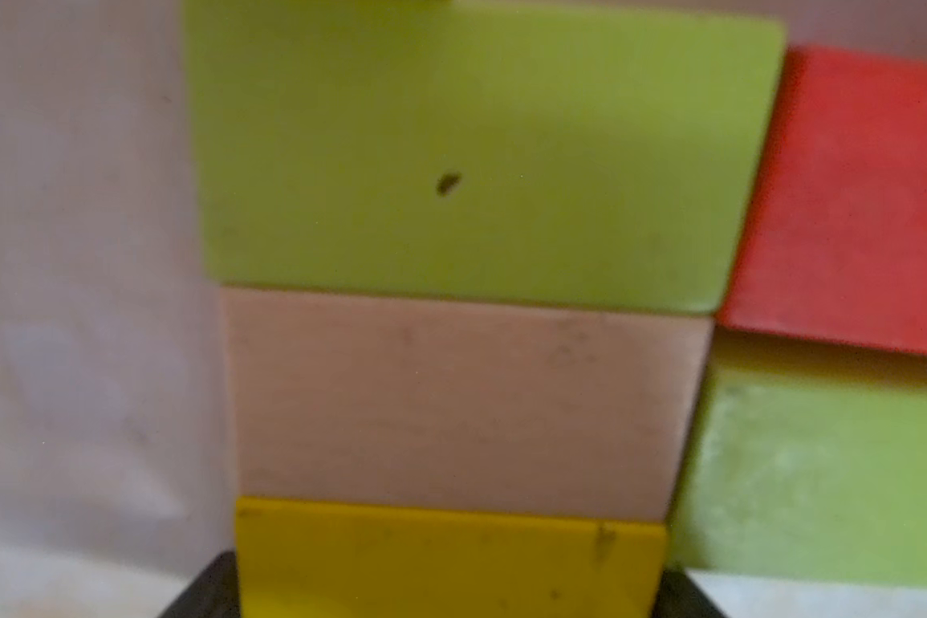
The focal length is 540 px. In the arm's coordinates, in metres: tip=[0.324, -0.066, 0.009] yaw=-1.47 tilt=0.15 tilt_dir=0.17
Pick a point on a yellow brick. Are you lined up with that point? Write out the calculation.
Yellow brick: at (450, 601)
Where the gripper would land: (437, 583)
Error right in the picture: about 0.001 m
Error up in the picture: about 0.012 m (measured in the arm's xy plane; from this camera angle, the point appears below the landing spot)
Picture right, in the arm's axes = (cos(yaw), sin(yaw)) = (cos(-1.47), sin(-1.47)) = (0.101, -0.995)
Picture up, in the arm's axes = (-sin(yaw), cos(yaw)) = (0.995, 0.101)
Move = error right * picture right + error up * picture up = 0.001 * (0.101, -0.995) + 0.012 * (0.995, 0.101) = (0.012, 0.000) m
New position = tip + move = (0.324, -0.066) + (0.012, 0.000) = (0.336, -0.066) m
Length of the move = sqrt(0.012^2 + 0.000^2) = 0.012 m
Lined up (within 0.02 m)? 0.012 < 0.02, so yes
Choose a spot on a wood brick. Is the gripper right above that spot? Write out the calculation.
Wood brick: at (458, 400)
Where the gripper would land: (437, 583)
Error right in the picture: about 0.002 m
Error up in the picture: about 0.043 m
Picture right, in the arm's axes = (cos(yaw), sin(yaw)) = (cos(-1.47), sin(-1.47)) = (0.101, -0.995)
Picture up, in the arm's axes = (-sin(yaw), cos(yaw)) = (0.995, 0.101)
Move = error right * picture right + error up * picture up = 0.002 * (0.101, -0.995) + 0.043 * (0.995, 0.101) = (0.043, 0.002) m
New position = tip + move = (0.324, -0.066) + (0.043, 0.002) = (0.367, -0.064) m
Length of the move = sqrt(0.043^2 + 0.002^2) = 0.043 m
Lined up (within 0.02 m)? 0.043 >= 0.02, so no
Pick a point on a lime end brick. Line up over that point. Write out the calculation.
Lime end brick: at (474, 152)
Where the gripper would land: (437, 583)
Error right in the picture: about 0.004 m
Error up in the picture: about 0.072 m
Picture right, in the arm's axes = (cos(yaw), sin(yaw)) = (cos(-1.47), sin(-1.47)) = (0.101, -0.995)
Picture up, in the arm's axes = (-sin(yaw), cos(yaw)) = (0.995, 0.101)
Move = error right * picture right + error up * picture up = 0.004 * (0.101, -0.995) + 0.072 * (0.995, 0.101) = (0.072, 0.003) m
New position = tip + move = (0.324, -0.066) + (0.072, 0.003) = (0.396, -0.063) m
Length of the move = sqrt(0.072^2 + 0.003^2) = 0.072 m
Already lined up (within 0.02 m)? 0.072 >= 0.02, so no
